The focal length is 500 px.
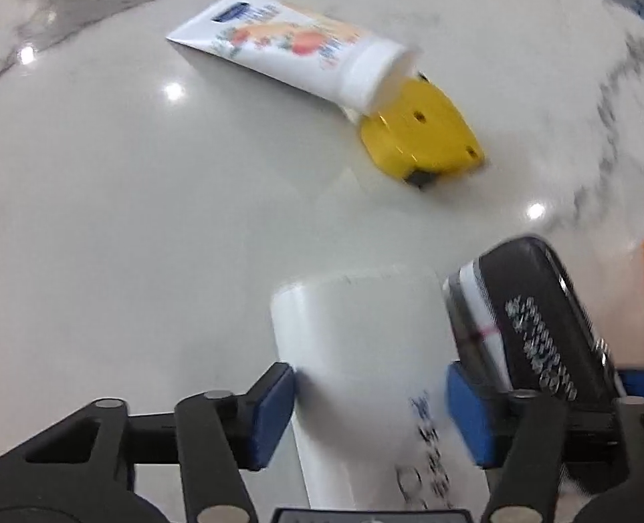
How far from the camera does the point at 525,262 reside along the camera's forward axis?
0.553 ft

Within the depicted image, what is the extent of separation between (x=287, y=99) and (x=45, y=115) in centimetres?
11.5

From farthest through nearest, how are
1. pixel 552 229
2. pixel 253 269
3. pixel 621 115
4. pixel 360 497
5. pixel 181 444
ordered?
pixel 621 115, pixel 552 229, pixel 253 269, pixel 360 497, pixel 181 444

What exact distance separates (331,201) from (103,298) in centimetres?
10.4

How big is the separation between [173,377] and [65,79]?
0.15 metres

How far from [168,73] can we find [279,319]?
0.430 ft

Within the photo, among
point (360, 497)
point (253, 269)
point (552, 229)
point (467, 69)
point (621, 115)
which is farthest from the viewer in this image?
point (621, 115)

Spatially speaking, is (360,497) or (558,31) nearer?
(360,497)

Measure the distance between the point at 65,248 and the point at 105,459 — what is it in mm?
127

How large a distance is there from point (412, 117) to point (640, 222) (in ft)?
0.59

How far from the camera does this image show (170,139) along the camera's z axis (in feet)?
0.68

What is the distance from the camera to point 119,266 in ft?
0.59

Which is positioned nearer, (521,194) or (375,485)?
(375,485)

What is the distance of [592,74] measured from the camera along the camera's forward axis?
32.6 cm

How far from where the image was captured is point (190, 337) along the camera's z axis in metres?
0.18

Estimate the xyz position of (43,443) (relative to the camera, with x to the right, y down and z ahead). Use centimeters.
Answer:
(-5.2, 3.3, 7.7)

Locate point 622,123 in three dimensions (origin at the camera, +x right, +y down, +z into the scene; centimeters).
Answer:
(22.3, -10.5, 31.5)

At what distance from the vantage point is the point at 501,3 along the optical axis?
323mm

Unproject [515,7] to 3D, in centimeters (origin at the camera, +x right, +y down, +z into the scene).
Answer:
(14.4, -19.6, 32.6)

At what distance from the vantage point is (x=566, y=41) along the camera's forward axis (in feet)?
1.09

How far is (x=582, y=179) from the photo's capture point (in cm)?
27.4

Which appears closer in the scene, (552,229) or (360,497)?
(360,497)

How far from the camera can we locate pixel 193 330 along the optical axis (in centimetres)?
18.1
